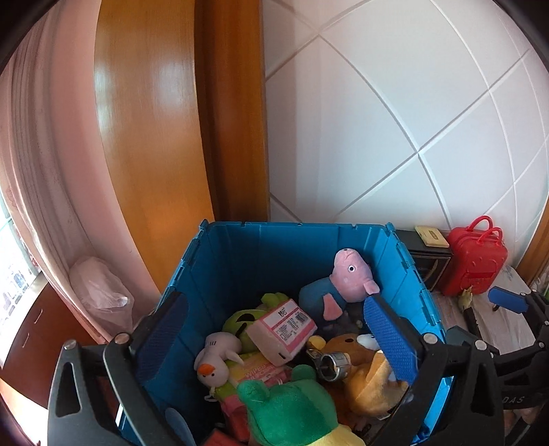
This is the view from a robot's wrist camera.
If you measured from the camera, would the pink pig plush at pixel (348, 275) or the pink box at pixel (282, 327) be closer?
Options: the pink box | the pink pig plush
the pink box
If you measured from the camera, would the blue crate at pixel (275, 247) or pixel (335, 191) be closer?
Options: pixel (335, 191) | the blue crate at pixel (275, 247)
the blue crate at pixel (275, 247)
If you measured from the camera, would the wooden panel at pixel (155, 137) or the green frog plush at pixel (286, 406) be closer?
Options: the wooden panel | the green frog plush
the green frog plush
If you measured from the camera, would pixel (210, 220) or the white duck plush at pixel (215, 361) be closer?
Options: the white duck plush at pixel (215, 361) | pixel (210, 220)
the white duck plush at pixel (215, 361)
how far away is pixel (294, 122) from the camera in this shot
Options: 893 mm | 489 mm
489 mm
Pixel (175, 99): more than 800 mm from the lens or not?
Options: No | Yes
No
